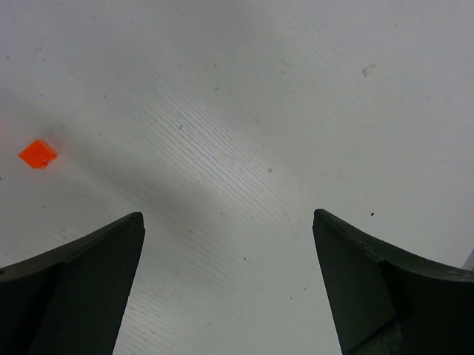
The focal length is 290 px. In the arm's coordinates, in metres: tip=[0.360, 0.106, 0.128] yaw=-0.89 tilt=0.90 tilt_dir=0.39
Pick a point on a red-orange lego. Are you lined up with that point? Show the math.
Red-orange lego: pixel (38, 154)
Where the gripper would land if it went straight down: (192, 200)
Offset right in the image ≈ -0.106 m
Offset up in the image ≈ 0.037 m
Image right, in the arm's axes = (cos(yaw), sin(yaw)) = (cos(-0.89), sin(-0.89)) = (0.629, -0.777)
Image up, in the arm's axes = (-sin(yaw), cos(yaw)) = (0.777, 0.629)
Move = offset right · image right + offset up · image up = -0.106 · (0.629, -0.777) + 0.037 · (0.777, 0.629) = (-0.038, 0.106) m
Target = tip + move = (0.360, 0.106) + (-0.038, 0.106) = (0.322, 0.212) m
Length of the move = √((-0.038)² + 0.106²) = 0.113 m
Lined up (within 0.02 m)? 0.113 ≥ 0.02, so no
